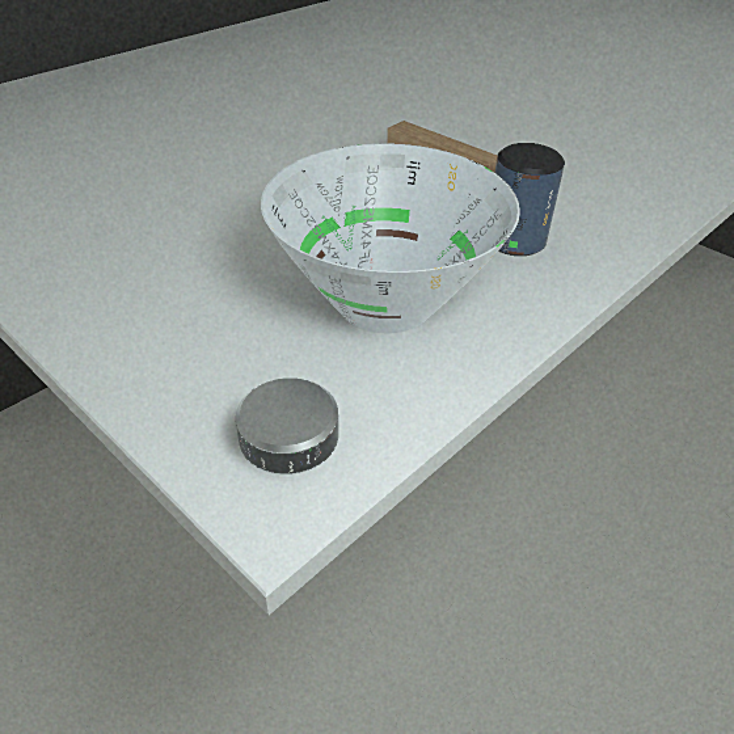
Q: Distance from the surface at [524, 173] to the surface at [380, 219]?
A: 6 inches.
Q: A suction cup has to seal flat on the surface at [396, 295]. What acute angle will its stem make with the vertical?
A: 61°.
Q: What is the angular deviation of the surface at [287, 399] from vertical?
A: 90°.
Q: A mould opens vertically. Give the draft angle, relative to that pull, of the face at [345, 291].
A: 30°.
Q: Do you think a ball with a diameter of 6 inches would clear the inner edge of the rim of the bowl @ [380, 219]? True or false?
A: True.
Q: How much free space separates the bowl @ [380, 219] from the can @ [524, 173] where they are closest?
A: 2 inches.
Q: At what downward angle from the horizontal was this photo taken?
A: 42°.
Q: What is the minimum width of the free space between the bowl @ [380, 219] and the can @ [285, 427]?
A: 3 inches.
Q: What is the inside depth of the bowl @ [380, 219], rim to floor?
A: 5 inches.
